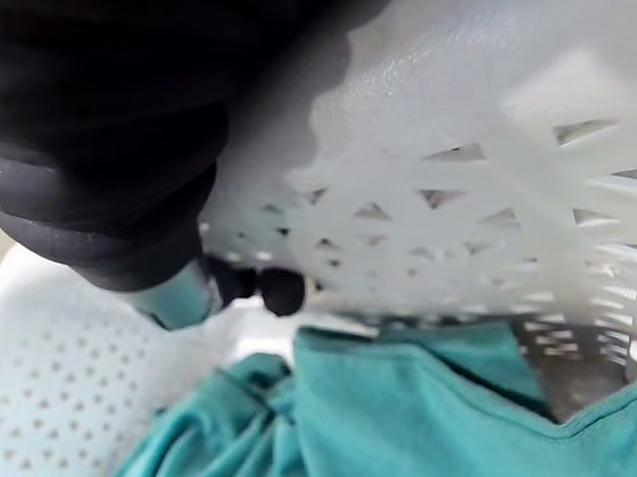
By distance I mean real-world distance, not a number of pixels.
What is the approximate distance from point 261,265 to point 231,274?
0.010 m

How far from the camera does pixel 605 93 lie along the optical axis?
54 millimetres

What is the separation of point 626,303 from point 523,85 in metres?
0.085

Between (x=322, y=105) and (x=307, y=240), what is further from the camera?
(x=307, y=240)

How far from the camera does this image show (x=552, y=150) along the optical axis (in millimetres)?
64

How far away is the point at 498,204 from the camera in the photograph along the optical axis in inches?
3.00

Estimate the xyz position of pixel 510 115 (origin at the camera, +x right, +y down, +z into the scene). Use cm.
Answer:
(3.3, -2.1, 5.9)

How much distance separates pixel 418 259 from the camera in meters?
0.100

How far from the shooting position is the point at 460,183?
7.3cm

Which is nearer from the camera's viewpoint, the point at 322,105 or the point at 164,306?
the point at 322,105

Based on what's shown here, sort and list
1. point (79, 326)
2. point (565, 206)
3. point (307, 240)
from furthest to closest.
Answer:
point (79, 326) → point (307, 240) → point (565, 206)

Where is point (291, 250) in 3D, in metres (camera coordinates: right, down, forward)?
(-0.008, 0.004, 0.106)

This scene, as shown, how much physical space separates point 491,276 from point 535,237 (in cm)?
2.1

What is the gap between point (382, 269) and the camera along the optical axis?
109 millimetres

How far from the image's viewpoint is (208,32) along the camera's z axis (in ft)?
0.149

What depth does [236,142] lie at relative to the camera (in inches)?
2.81

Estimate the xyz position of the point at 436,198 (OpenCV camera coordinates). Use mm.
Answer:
(27, -9, 77)

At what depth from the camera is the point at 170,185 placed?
56 millimetres

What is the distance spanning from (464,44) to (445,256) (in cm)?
5.9

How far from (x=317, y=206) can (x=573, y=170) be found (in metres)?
0.053

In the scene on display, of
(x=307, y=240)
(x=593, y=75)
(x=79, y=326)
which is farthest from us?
(x=79, y=326)

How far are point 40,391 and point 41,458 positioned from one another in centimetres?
3.0

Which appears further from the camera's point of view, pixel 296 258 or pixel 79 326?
pixel 79 326
